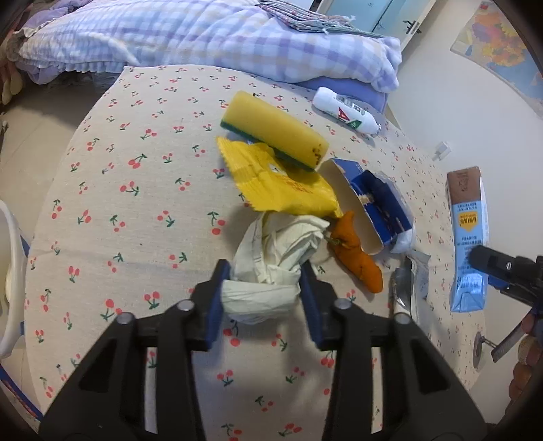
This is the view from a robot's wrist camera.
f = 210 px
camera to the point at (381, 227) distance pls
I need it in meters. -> About 0.158 meters from the camera.
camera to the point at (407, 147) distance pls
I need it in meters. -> About 0.353 meters from the camera.
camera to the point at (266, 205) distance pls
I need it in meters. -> About 0.104 meters from the camera.
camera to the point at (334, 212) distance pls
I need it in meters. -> About 0.160 meters from the camera.
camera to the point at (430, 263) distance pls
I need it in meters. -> About 0.217 meters from the camera.
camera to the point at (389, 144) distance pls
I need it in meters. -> About 0.332 meters from the camera.
